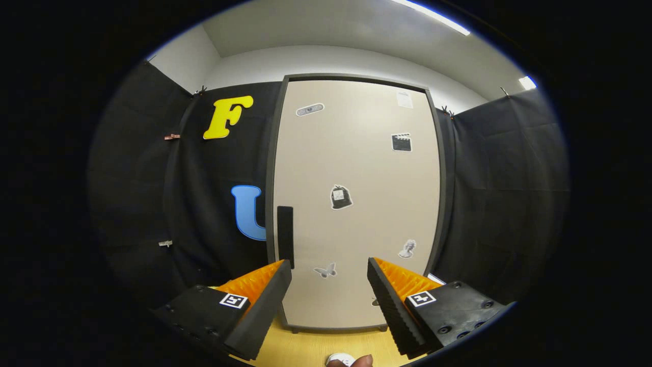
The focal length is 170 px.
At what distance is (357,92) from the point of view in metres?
0.311

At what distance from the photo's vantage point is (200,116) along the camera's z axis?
65.3cm

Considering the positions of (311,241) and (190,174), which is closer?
(311,241)

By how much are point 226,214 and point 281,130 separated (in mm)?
618

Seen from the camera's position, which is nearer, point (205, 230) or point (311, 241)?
point (311, 241)

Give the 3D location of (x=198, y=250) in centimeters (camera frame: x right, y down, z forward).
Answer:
(-71.9, 37.9, 64.2)

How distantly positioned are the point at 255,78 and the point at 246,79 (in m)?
0.063

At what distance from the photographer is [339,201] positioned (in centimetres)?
32.5

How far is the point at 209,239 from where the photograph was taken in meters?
0.672

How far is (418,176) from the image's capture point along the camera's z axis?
0.307 metres

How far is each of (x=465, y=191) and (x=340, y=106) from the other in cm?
87.2

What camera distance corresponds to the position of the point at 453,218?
0.776 meters

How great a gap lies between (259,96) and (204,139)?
40.3 cm

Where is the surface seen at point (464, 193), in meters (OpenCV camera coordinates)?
(0.762, 0.025, 0.718)

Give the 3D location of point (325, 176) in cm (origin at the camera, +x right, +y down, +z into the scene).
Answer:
(-0.8, -3.0, 32.6)

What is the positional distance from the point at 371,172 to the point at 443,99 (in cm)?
112.0

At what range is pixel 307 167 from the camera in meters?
0.329

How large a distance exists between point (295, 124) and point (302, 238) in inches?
10.94

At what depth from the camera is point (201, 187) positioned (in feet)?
2.212

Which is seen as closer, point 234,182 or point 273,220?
point 273,220

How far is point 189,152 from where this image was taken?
64.2cm
